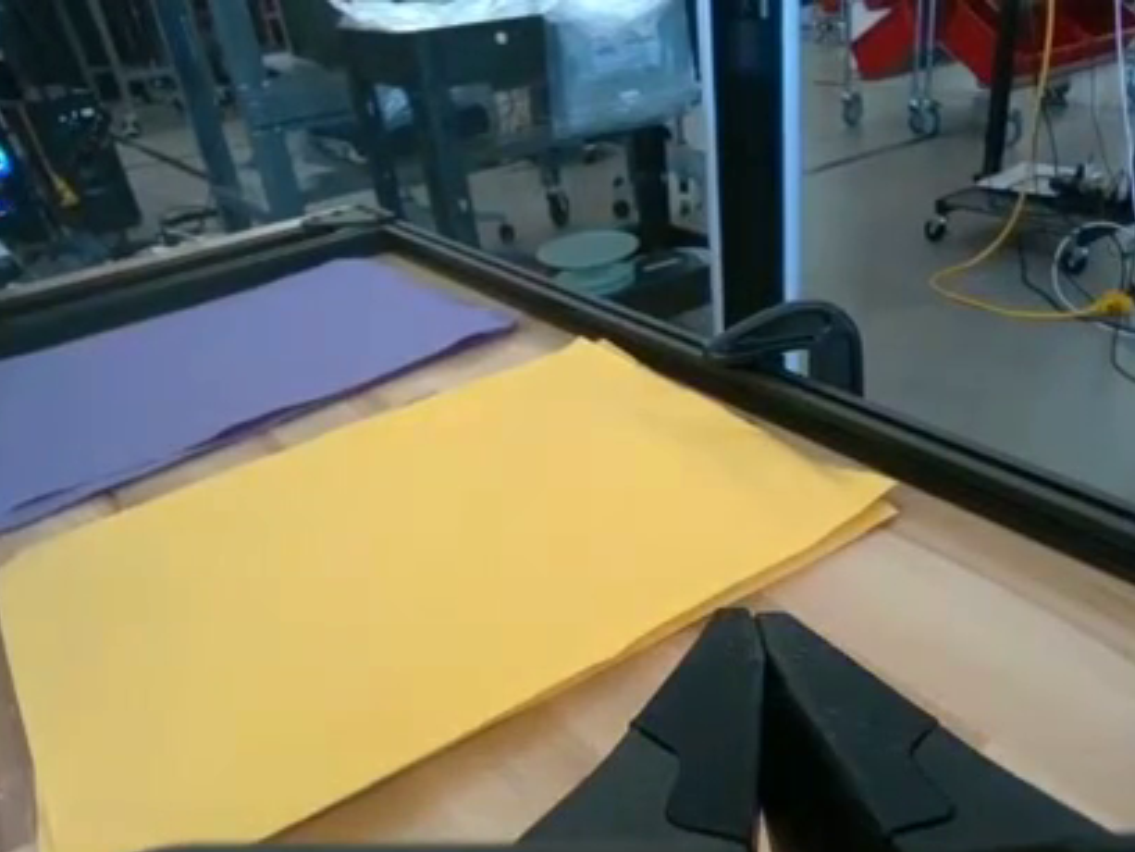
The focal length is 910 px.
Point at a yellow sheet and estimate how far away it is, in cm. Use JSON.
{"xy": [287, 625], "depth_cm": 32.9}
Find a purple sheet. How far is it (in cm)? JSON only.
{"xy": [59, 420], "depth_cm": 49.5}
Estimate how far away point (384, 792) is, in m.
0.26
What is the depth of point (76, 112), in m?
3.35
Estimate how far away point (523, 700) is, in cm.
28.5
